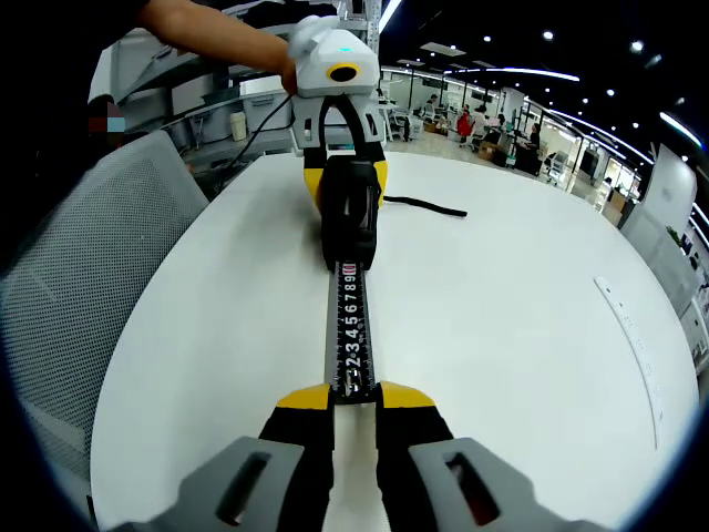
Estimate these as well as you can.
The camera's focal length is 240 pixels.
Between the point at (401, 235) and the point at (281, 118), what's closest to the camera? Reply in plain English. The point at (401, 235) is nearer the lens.
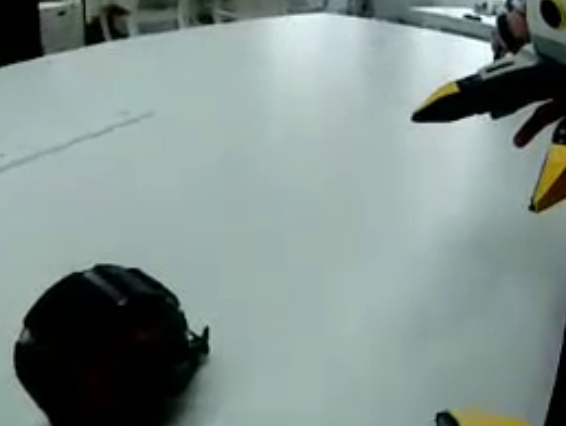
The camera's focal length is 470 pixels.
Between the point at (75, 77) and the point at (380, 396), what's closest to the camera? Reply in plain English. The point at (380, 396) is nearer the lens.
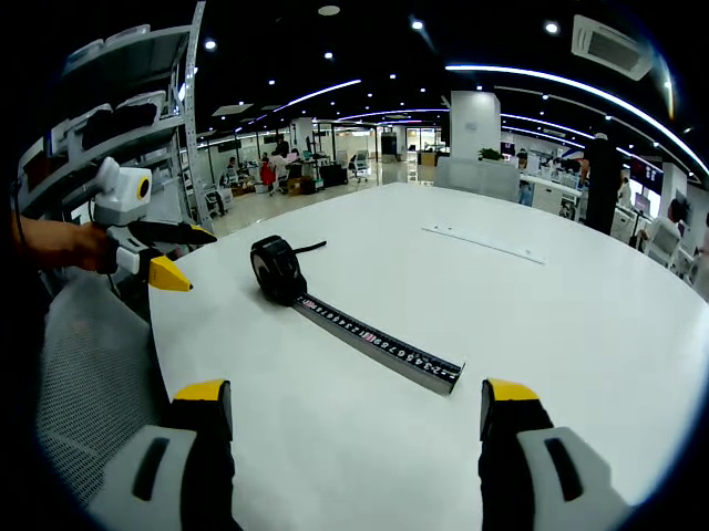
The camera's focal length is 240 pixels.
Between the point at (422, 249) and the point at (386, 163), what's closest to the camera? Reply in plain English. The point at (422, 249) is nearer the lens.
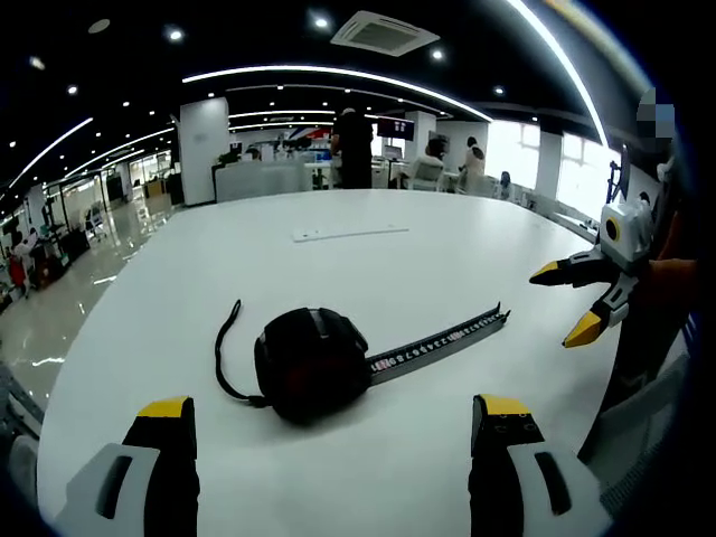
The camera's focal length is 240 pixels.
Between the point at (217, 156) and the point at (151, 373), what's closest to the camera? Reply in plain English. The point at (151, 373) is nearer the lens.
